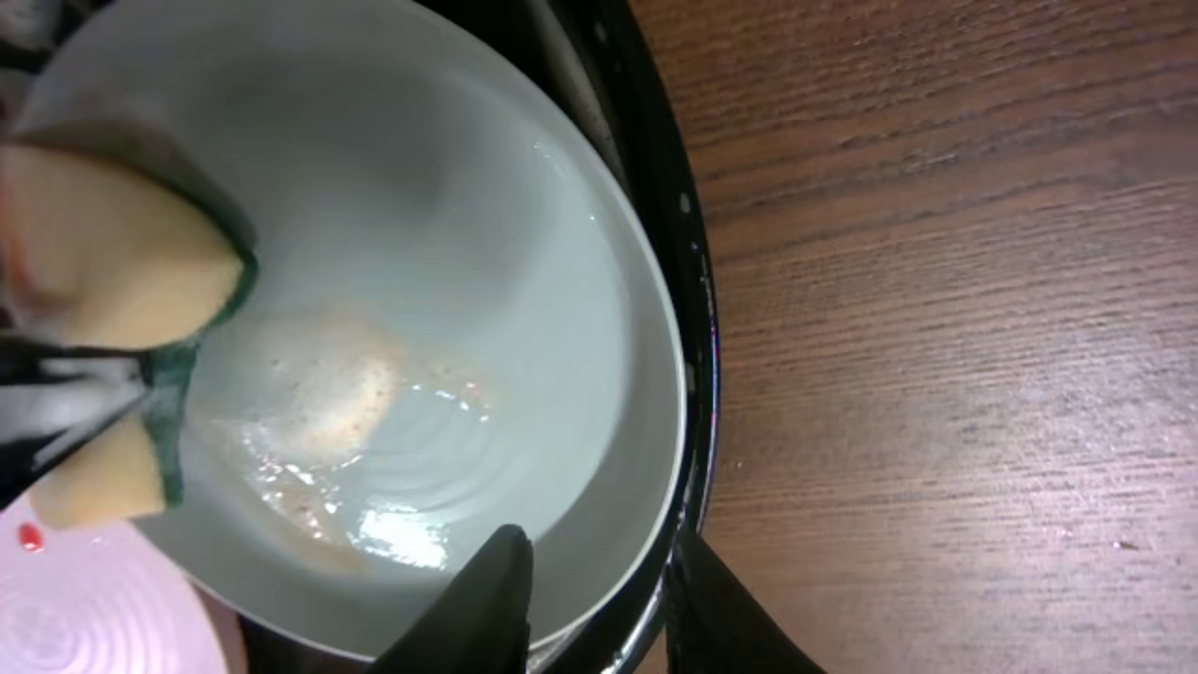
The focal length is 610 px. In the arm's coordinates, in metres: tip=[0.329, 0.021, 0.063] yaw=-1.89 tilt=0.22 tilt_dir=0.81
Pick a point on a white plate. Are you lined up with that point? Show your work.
White plate: pixel (455, 253)
Spot straight below the gripper: (644, 391)
Error right in the picture ≈ -0.051 m
Error up in the picture ≈ 0.032 m
Picture right, in the arm's axes = (cos(yaw), sin(yaw)) = (cos(-1.89), sin(-1.89)) = (-0.314, -0.949)
Picture up, in the arm's axes = (-sin(yaw), cos(yaw)) = (0.949, -0.314)
Move = error right × picture right + error up × picture up = -0.051 × (-0.314, -0.949) + 0.032 × (0.949, -0.314) = (0.046, 0.038) m
New position = tip + move = (0.329, 0.021) + (0.046, 0.038) = (0.375, 0.059) m
Distance to move = √(0.046² + 0.038²) = 0.060 m
Lined up (within 0.02 m)? 0.060 ≥ 0.02, so no
